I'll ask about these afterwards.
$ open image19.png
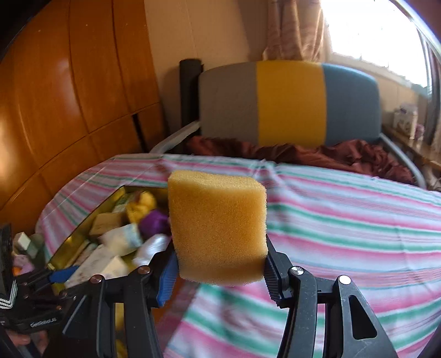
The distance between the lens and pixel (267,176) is 14.7 inches.
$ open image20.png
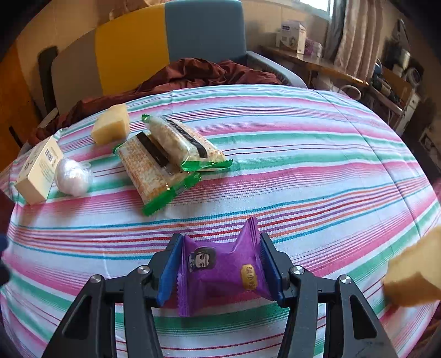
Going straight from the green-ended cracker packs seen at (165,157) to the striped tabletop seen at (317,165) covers 6.4 inches.
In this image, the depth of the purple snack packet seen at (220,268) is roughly 3.3 inches.
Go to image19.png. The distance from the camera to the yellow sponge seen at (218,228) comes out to 3.3 inches.
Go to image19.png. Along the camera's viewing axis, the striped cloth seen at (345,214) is 10.0 inches out.
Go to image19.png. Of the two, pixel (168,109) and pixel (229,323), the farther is pixel (168,109).
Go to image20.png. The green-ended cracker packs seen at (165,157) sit 5.9 inches from the camera.
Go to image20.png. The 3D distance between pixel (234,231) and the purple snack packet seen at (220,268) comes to 1.9 inches.
